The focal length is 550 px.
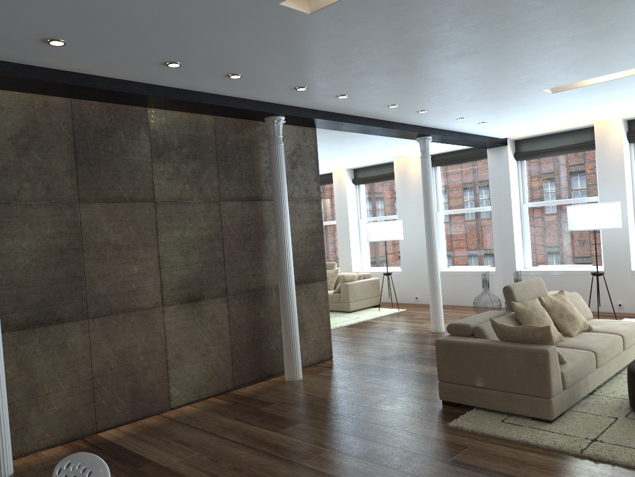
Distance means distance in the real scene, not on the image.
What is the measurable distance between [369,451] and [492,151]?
727 cm

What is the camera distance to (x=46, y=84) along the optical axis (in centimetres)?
425

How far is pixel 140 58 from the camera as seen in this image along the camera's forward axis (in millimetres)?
4137

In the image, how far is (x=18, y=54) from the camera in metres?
3.86

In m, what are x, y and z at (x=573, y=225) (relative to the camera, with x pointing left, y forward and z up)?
(-3.65, 7.85, 0.19)

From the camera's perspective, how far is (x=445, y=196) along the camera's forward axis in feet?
36.3

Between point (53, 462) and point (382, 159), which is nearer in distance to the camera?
point (53, 462)

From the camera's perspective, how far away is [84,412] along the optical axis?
15.4 feet

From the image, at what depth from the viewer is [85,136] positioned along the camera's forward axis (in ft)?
15.8

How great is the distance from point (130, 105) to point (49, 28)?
1658mm

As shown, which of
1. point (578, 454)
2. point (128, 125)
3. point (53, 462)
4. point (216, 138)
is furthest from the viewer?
point (216, 138)

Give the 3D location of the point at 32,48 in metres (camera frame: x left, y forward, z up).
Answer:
(1.95, 3.77, 1.30)

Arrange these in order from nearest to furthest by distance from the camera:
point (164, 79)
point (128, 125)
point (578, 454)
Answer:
1. point (578, 454)
2. point (164, 79)
3. point (128, 125)

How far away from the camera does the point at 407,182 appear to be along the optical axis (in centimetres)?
1124

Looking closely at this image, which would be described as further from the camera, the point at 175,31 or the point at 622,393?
the point at 622,393

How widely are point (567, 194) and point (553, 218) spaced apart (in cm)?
46

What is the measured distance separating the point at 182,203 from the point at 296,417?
2.33 m

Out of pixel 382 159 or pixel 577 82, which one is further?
pixel 382 159

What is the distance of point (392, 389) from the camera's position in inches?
214

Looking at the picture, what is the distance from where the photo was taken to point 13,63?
4.03m

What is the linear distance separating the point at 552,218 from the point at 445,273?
223cm

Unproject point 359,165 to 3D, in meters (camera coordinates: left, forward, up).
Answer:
(-0.92, 12.09, 1.60)

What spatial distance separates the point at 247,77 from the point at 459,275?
694 cm
